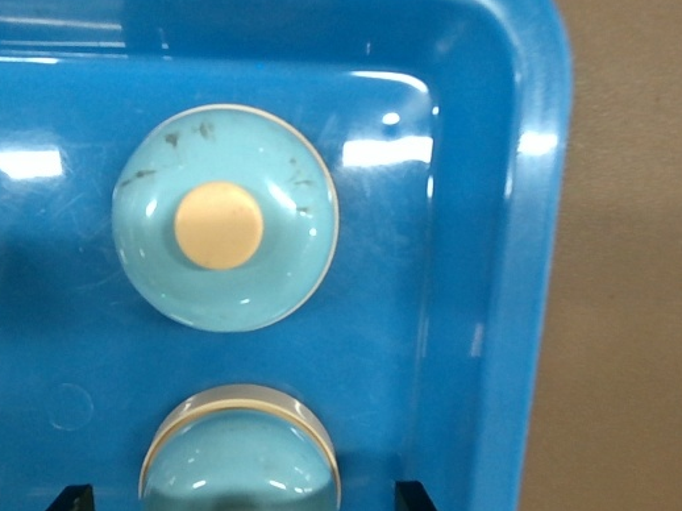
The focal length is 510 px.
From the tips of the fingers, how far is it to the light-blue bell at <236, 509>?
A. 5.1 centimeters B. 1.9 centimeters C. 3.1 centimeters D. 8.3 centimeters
C.
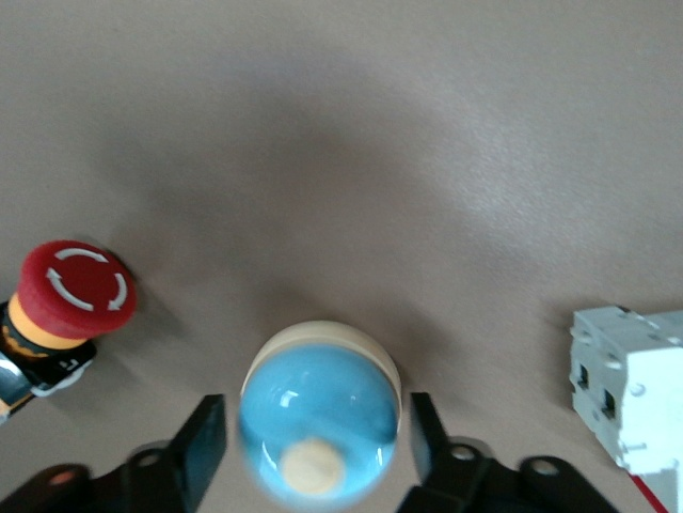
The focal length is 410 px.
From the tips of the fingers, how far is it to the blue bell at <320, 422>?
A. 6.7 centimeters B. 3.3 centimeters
B.
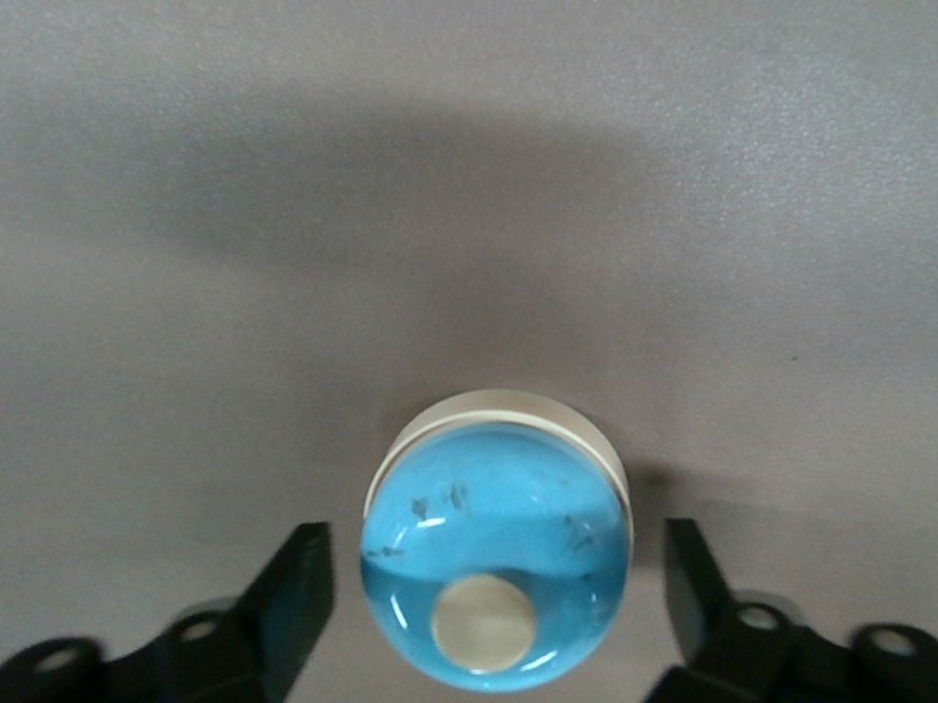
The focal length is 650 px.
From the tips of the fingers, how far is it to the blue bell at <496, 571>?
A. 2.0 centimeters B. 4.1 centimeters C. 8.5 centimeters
B.
